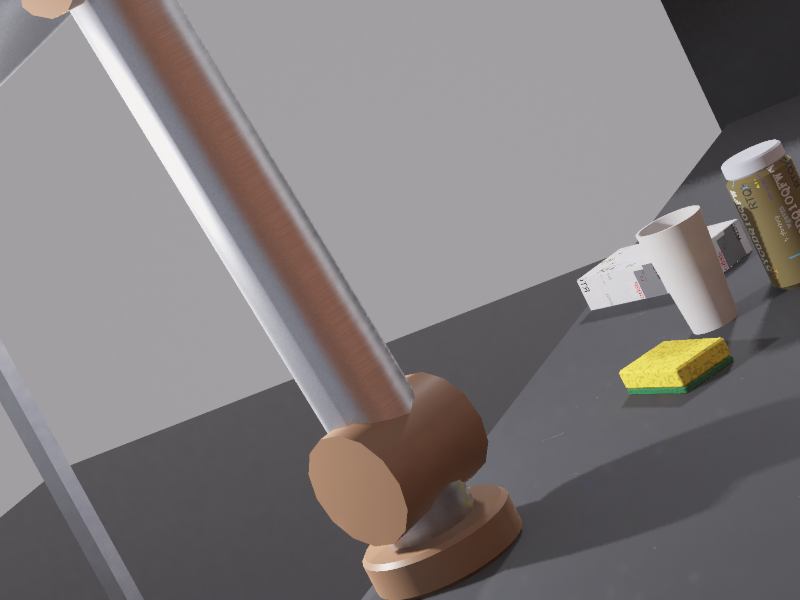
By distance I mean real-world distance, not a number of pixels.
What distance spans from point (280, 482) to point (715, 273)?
4.240 metres

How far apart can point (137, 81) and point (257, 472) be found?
483.0 centimetres

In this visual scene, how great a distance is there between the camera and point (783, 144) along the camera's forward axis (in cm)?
249.4

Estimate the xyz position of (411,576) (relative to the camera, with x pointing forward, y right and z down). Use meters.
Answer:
(1.479, 0.009, 0.217)

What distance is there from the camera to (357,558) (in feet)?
15.748

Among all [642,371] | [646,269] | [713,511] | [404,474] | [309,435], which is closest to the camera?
[713,511]

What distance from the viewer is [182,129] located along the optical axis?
145.9cm

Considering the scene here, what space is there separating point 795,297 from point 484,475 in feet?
1.130

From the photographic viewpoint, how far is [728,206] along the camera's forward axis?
2.298 metres

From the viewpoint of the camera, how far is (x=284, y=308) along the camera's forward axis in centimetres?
147.5

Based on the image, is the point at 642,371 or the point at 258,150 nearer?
the point at 258,150

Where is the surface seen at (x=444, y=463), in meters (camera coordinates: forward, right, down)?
(1.490, 0.035, 0.129)

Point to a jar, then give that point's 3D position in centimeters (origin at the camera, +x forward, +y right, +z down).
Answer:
(769, 207), at (178.6, 35.0, -8.8)

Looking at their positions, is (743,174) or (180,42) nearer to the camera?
(180,42)

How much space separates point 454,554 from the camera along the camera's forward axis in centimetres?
147.1

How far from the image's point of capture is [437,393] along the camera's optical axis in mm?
1516

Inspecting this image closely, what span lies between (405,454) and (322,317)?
0.125 m

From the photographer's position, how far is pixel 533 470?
5.459 ft
